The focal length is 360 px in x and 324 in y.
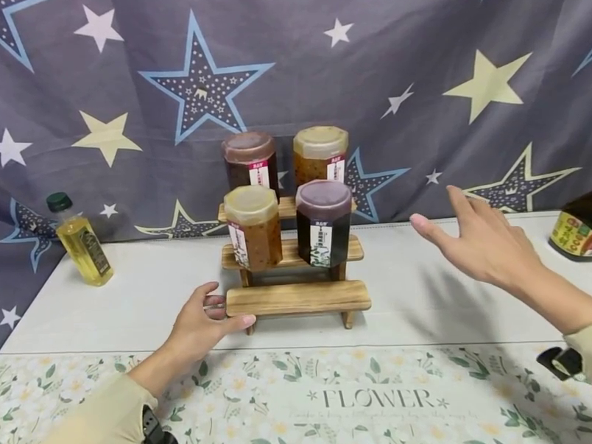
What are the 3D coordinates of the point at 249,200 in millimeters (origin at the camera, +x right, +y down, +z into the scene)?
(-56, -28, 424)

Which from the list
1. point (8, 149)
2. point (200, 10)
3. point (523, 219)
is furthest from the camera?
point (523, 219)

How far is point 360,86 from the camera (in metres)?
0.506

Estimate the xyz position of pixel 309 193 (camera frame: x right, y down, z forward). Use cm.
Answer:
(1.4, -3.9, 43.9)

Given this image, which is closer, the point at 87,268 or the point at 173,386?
the point at 173,386

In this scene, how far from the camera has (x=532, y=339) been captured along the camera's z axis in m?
0.520

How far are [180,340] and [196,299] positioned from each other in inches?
3.21

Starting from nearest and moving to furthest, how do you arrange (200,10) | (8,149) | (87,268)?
(200,10) < (8,149) < (87,268)

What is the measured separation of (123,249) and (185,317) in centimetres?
35.4

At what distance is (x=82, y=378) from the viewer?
460 millimetres

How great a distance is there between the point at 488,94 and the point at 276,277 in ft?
1.470

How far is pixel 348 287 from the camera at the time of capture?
52.5cm

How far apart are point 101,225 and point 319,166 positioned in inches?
18.31

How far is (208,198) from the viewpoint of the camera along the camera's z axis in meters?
0.611

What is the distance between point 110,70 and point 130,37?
0.066 metres

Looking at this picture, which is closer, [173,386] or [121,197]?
[173,386]

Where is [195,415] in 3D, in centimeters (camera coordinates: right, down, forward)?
(-12.3, 25.9, 42.7)

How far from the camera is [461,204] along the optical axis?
461 mm

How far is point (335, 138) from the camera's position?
45.2 cm

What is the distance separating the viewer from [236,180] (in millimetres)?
475

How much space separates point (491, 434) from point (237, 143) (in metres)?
0.454

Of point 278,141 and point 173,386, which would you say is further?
point 278,141

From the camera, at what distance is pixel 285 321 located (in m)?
0.539
